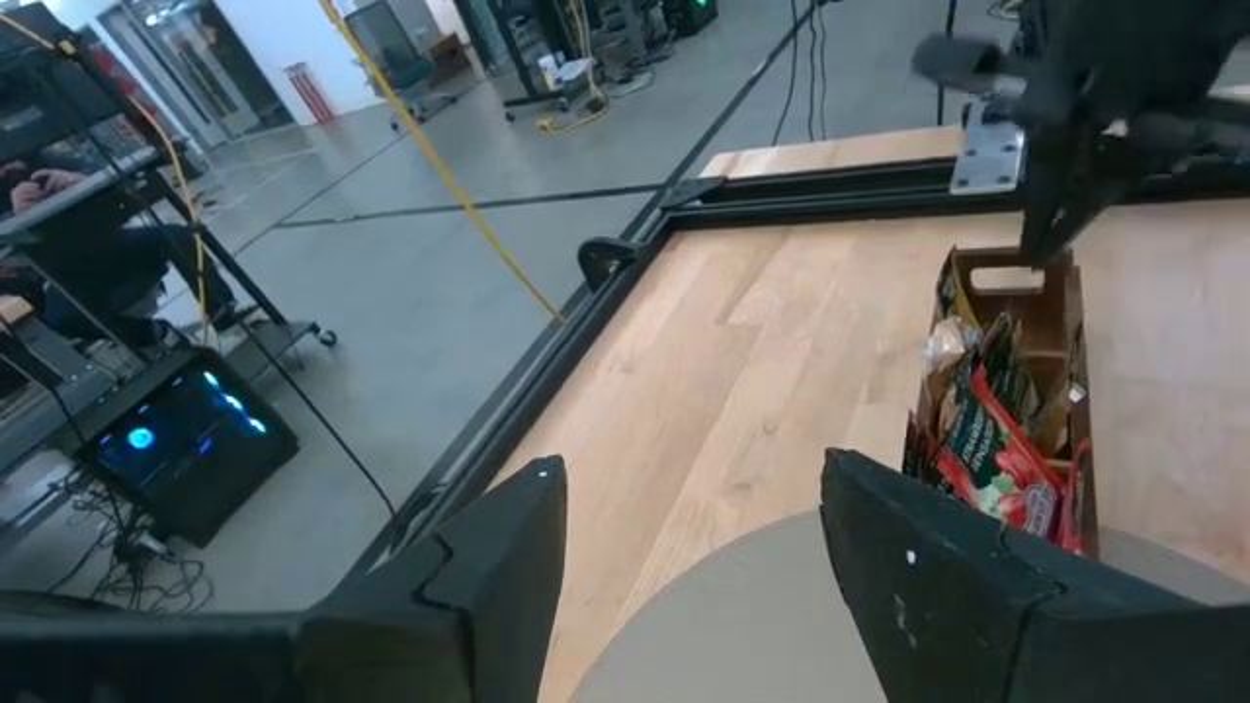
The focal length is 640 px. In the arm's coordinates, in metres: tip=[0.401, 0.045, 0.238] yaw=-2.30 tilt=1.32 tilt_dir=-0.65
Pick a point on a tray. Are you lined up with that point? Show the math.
Tray: pixel (1065, 321)
Going straight down, the gripper lands: below the picture
Gap right in the picture ≈ 0.189 m
Gap up in the picture ≈ 0.220 m
Picture right, in the arm's axes = (cos(yaw), sin(yaw)) = (cos(-2.30), sin(-2.30)) = (-0.666, -0.746)
Picture up, in the arm's axes = (-sin(yaw), cos(yaw)) = (0.746, -0.666)
Move = gap right × picture right + gap up × picture up = 0.189 × (-0.666, -0.746) + 0.220 × (0.746, -0.666) = (0.038, -0.288) m
New position = tip + move = (0.401, 0.045) + (0.038, -0.288) = (0.439, -0.243) m
Length of the move = √(0.038² + (-0.288)²) = 0.290 m
Lined up (within 0.02 m)? 0.290 ≥ 0.02, so no
